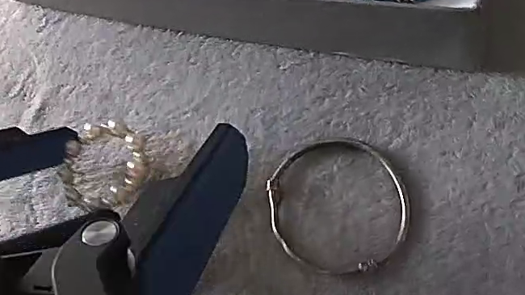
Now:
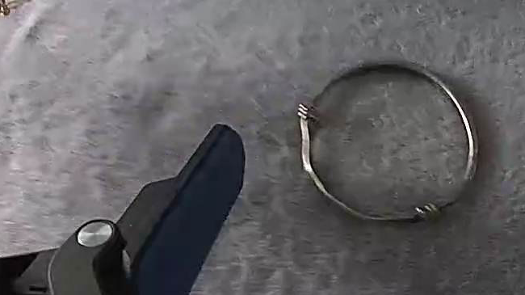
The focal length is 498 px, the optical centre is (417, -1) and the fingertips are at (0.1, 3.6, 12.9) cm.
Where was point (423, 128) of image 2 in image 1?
[365, 196]
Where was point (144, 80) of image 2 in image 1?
[139, 159]
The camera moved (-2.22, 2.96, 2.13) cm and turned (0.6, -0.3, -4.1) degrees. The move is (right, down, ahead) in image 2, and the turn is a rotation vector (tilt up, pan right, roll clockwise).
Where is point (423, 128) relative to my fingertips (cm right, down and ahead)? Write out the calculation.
Match in image 1: (365, 196)
Lens distortion: significant, but it mostly cancels in the depth
Without the rotation = (365, 196) rotated by (-0.6, 0.3, 4.1) degrees = (353, 198)
Shift in x = 353 − 423 = -70 px
Pixels from centre = 353 − 417 = -64 px
Depth = (focal length × move right − pixels from centre × move ahead) / shift = (498 × (-2.22) − (-64) × 2.13) / (-70) = (-1105.56 − (-136.32)) / (-70) = -969.24 / (-70) = 13.8 cm
Right of the camera = (x − centre x) × depth / focal length = (423 − 417) × 13.8 / 498 = 0.2 cm
Down from the camera = (y − centre y) × depth / focal length = (128 − (-1)) × 13.8 / 498 = 3.6 cm
Offset = (right, down, depth) − fingertips = (0.2, 3.6, 13.8) − (0.1, 3.6, 12.9) = (0.1, 0.0, 0.9) cm
If I closed now, would that point be between the fingertips? maybe
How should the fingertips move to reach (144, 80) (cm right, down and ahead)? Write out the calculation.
Match in image 1: (139, 159)
Lens distortion: too large to triangulate
Estimated depth ≈ 14.4 cm
Right of the camera ≈ -8.9 cm
Down from the camera ≈ 2.7 cm
Offset = (right, down, depth) − fingertips = (-8.9, 2.7, 14.4) − (0.1, 3.6, 12.9) = (-9.0, -0.9, 1.5) cm
If I closed now, would that point be between the fingertips? no
